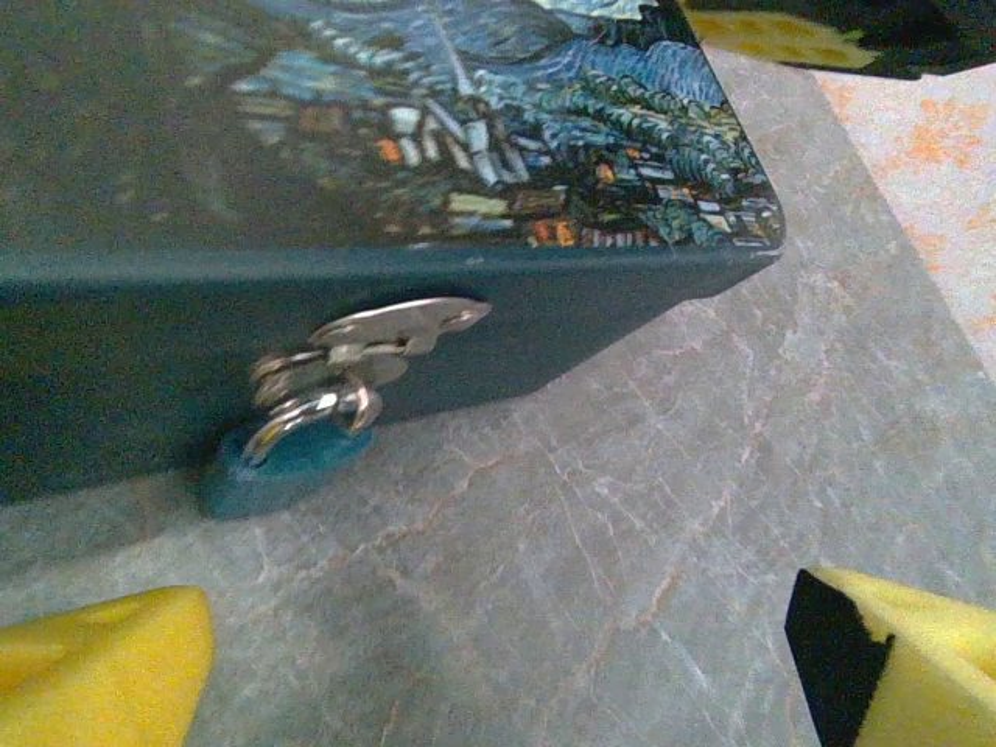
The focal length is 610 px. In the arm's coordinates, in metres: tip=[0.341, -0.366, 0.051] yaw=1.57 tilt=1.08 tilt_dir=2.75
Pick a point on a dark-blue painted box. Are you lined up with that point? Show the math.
Dark-blue painted box: at (469, 125)
Where the gripper would land if it went straight down: (390, 626)
Gap right in the picture ≈ -0.030 m (measured parallel to the ground, though from here the point appears right of the landing spot)
Gap up in the picture ≈ 0.048 m
Picture right, in the arm's axes = (cos(yaw), sin(yaw)) = (cos(1.57), sin(1.57)) = (0.001, 1.000)
Picture up, in the arm's axes = (-sin(yaw), cos(yaw)) = (-1.000, 0.001)
Move = gap right · picture right + gap up · picture up = -0.030 · (0.001, 1.000) + 0.048 · (-1.000, 0.001) = (-0.048, -0.030) m
Target = tip + move = (0.341, -0.366) + (-0.048, -0.030) = (0.293, -0.396) m
Length of the move = √((-0.048)² + (-0.030)²) = 0.057 m
Lined up (within 0.02 m)? 0.057 ≥ 0.02, so no
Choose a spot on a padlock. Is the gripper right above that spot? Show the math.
Padlock: at (290, 455)
Where the gripper would land if it went straight down: (390, 626)
Gap right in the picture ≈ -0.032 m
Gap up in the picture ≈ 0.022 m
Picture right, in the arm's axes = (cos(yaw), sin(yaw)) = (cos(1.57), sin(1.57)) = (0.001, 1.000)
Picture up, in the arm's axes = (-sin(yaw), cos(yaw)) = (-1.000, 0.001)
Move = gap right · picture right + gap up · picture up = -0.032 · (0.001, 1.000) + 0.022 · (-1.000, 0.001) = (-0.022, -0.032) m
Target = tip + move = (0.341, -0.366) + (-0.022, -0.032) = (0.319, -0.398) m
Length of the move = √((-0.022)² + (-0.032)²) = 0.039 m
Lined up (within 0.02 m)? 0.039 ≥ 0.02, so no
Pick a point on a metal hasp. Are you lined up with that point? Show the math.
Metal hasp: at (392, 330)
Where the gripper would land if it went straight down: (390, 626)
Gap right in the picture ≈ -0.032 m
Gap up in the picture ≈ 0.025 m
Picture right, in the arm's axes = (cos(yaw), sin(yaw)) = (cos(1.57), sin(1.57)) = (0.001, 1.000)
Picture up, in the arm's axes = (-sin(yaw), cos(yaw)) = (-1.000, 0.001)
Move = gap right · picture right + gap up · picture up = -0.032 · (0.001, 1.000) + 0.025 · (-1.000, 0.001) = (-0.025, -0.032) m
Target = tip + move = (0.341, -0.366) + (-0.025, -0.032) = (0.316, -0.398) m
Length of the move = √((-0.025)² + (-0.032)²) = 0.041 m
Lined up (within 0.02 m)? 0.041 ≥ 0.02, so no
